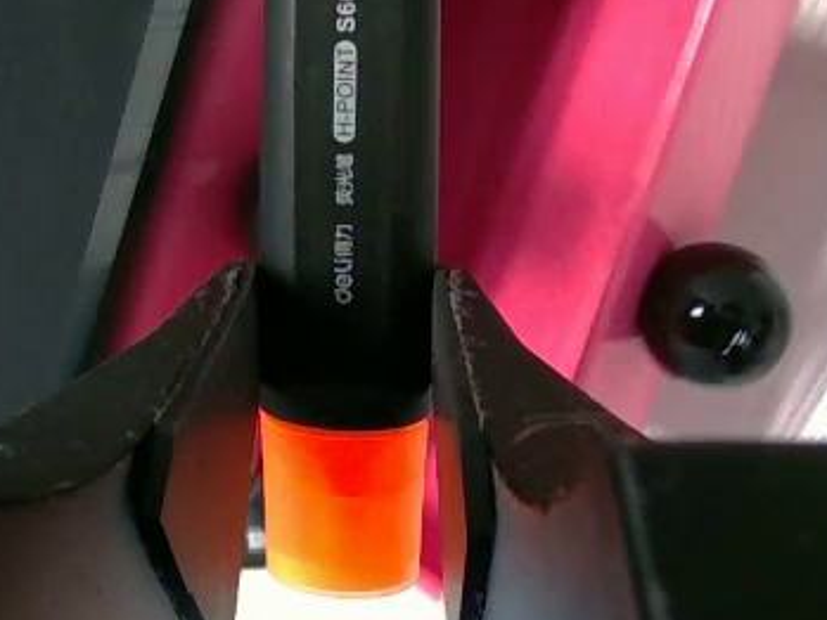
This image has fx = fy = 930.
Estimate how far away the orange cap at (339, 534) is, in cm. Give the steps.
True size ≈ 2.5 cm
Edges: (337, 592), (344, 431)
Size in the image = √((344 - 337)² + (592 - 431)²) = 161 px
Depth = focal length × true size / size in the image = 930 × 2.5 / 161 = 14.4 cm
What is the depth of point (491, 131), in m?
0.242
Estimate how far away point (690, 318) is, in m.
0.182
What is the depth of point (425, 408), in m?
0.143
